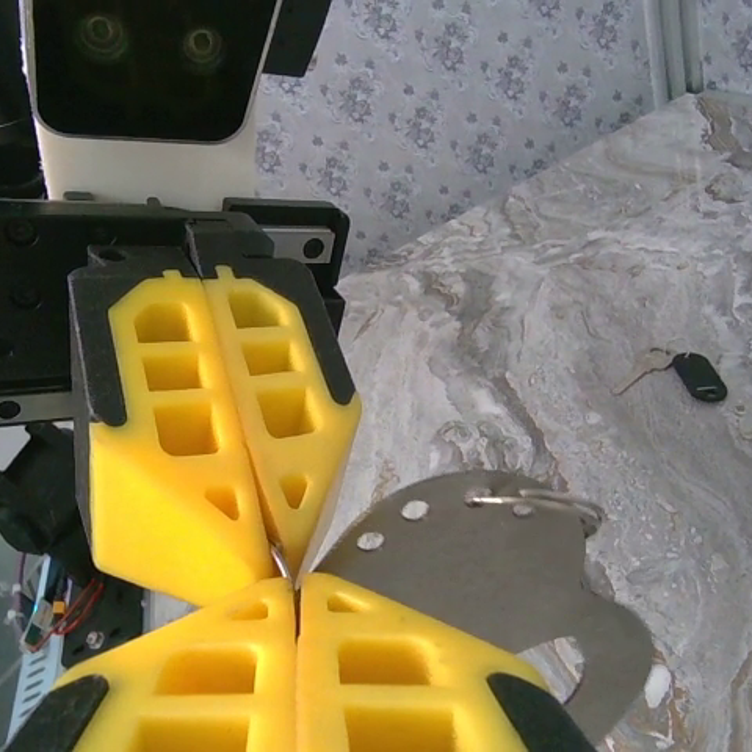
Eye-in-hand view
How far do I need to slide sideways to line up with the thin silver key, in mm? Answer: right 266
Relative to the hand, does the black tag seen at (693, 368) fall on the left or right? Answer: right
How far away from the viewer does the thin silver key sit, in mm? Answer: 441
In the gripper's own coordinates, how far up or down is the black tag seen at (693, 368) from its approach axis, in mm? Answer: down 101
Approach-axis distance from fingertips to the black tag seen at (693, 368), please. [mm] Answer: 308
